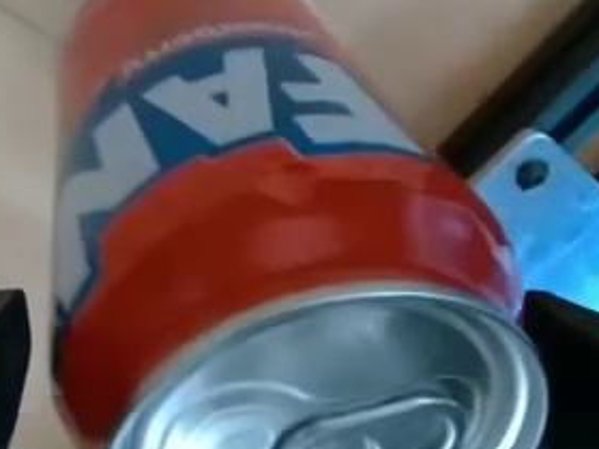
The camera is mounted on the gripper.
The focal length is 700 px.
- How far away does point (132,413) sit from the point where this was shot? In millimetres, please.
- That's 77 mm.
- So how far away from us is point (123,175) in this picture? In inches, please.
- Depth: 3.8 in.
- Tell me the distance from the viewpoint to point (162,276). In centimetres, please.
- I'd estimate 8.2 cm.
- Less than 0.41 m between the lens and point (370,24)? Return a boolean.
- True
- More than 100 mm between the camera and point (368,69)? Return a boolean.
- True
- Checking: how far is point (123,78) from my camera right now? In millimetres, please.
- Looks like 116 mm.
